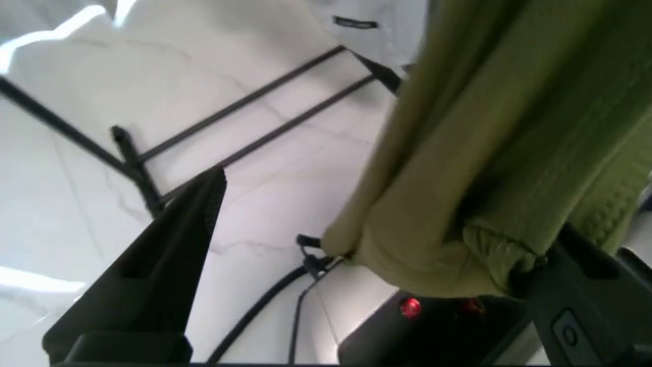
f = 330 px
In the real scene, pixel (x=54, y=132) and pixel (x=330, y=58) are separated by 81.9cm, point to point.
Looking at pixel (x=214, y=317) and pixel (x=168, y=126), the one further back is pixel (x=168, y=126).
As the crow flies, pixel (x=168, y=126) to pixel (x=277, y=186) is 36.4cm.
